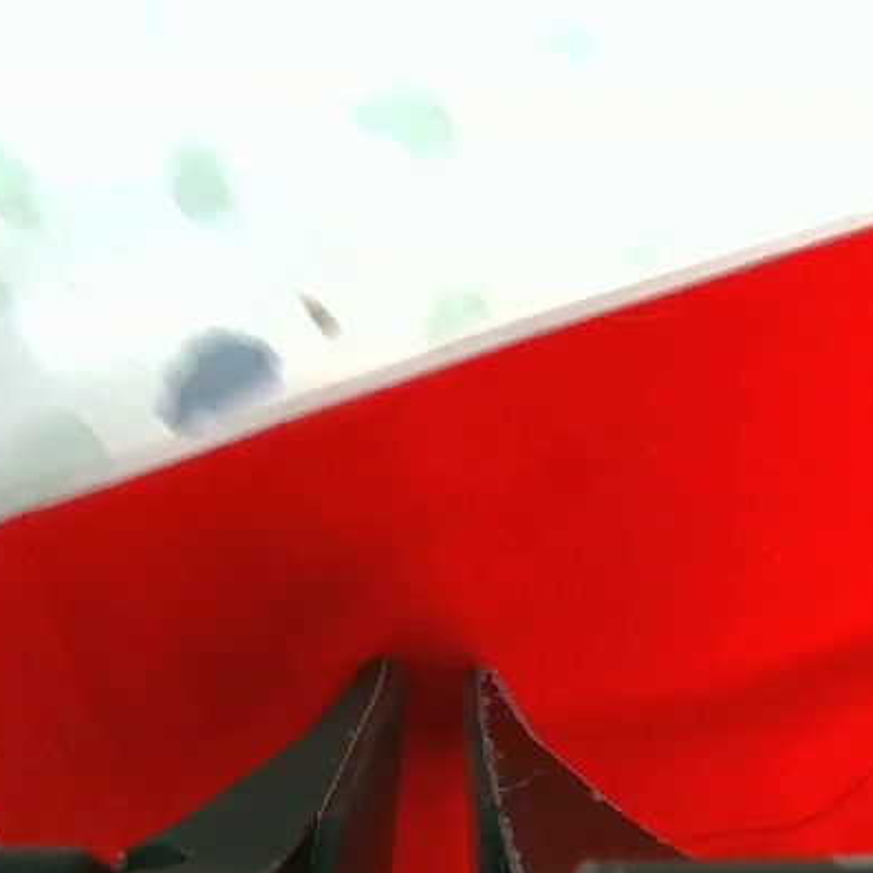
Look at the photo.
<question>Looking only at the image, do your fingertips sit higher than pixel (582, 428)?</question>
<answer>No.</answer>
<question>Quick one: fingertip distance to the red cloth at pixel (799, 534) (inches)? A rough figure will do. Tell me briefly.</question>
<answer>Estimated at 3 in.</answer>
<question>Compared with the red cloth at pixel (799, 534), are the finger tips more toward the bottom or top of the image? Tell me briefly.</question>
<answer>The finger tips are closer to the bottom edge than the red cloth at pixel (799, 534).</answer>
